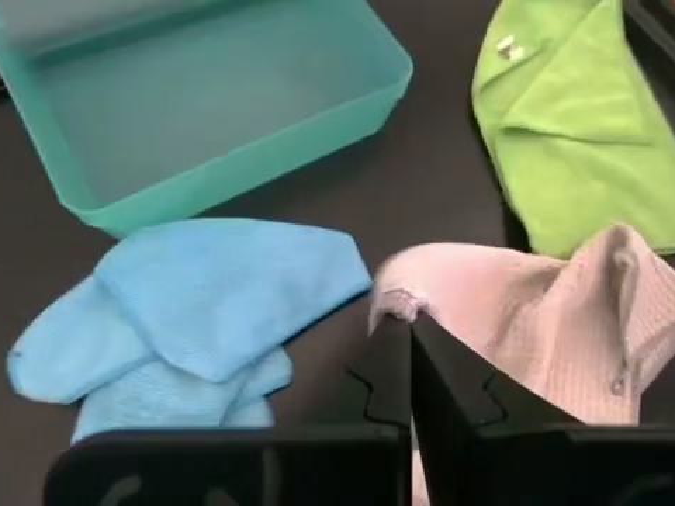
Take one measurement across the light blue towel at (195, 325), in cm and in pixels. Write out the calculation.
Real size: about 19.5 cm
Edge pixels: (16, 341), (328, 314)
Size in the image = sqrt((328 - 16)^2 + (341 - 314)^2) = 313 px
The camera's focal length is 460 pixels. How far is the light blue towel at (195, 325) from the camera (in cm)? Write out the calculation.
Distance from the camera = focal length * real size / size in the image = 460 * 19.5 / 313 = 28.7 cm
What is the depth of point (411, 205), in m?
0.379
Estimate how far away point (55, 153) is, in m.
0.301
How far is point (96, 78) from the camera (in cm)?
37.0
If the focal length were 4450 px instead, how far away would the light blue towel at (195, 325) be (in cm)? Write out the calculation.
Distance from the camera = focal length * real size / size in the image = 4450 * 19.5 / 313 = 277.2 cm
